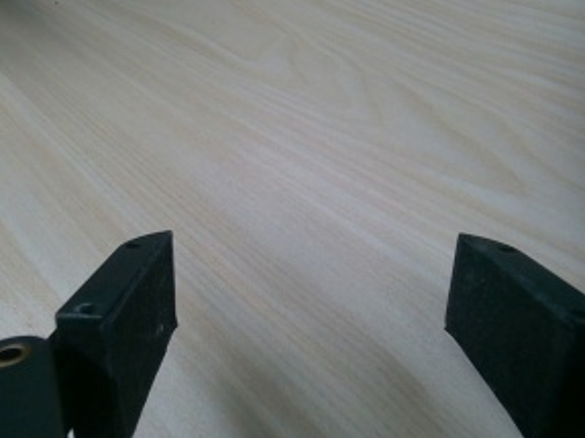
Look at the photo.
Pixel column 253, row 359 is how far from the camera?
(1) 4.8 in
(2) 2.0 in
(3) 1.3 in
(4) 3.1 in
1
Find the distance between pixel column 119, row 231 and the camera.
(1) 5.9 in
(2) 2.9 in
1
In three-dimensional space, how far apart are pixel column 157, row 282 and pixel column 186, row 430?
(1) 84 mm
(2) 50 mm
2
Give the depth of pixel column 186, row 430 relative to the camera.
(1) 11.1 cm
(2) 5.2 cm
1
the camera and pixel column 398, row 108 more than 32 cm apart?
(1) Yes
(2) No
2
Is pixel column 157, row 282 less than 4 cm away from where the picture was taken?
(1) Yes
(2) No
2
